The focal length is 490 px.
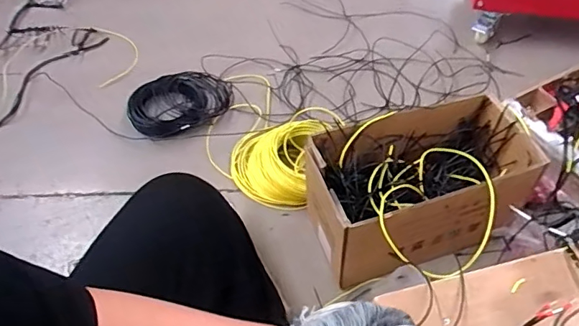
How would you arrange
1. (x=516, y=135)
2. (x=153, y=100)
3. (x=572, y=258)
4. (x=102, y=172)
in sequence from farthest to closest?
1. (x=153, y=100)
2. (x=102, y=172)
3. (x=516, y=135)
4. (x=572, y=258)

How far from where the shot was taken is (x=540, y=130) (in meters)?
1.104

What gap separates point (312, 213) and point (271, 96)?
0.428 m

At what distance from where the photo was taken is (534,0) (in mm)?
1338

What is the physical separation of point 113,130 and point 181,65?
1.195 feet

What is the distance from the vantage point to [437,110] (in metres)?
0.978

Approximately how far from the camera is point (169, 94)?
4.307 feet

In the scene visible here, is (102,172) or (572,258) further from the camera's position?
(102,172)

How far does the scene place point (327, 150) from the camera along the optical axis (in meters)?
0.967

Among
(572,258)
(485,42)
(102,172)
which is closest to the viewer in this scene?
(572,258)

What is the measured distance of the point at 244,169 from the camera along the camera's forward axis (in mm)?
1173

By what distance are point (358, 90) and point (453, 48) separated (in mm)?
310

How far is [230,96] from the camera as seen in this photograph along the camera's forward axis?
1.308 metres

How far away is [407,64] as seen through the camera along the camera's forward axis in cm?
139.8

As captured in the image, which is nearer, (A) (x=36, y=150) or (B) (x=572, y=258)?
(B) (x=572, y=258)

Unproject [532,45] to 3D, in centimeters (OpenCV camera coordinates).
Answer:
(72.2, -34.8, 146.5)

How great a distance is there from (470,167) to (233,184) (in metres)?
0.520

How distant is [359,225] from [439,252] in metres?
0.287

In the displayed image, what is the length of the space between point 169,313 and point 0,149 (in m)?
1.007

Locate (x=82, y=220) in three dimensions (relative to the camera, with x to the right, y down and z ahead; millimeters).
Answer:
(-460, 129, 1100)

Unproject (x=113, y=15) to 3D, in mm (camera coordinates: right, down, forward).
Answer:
(-551, -463, 1550)

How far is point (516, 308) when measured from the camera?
2.167 ft
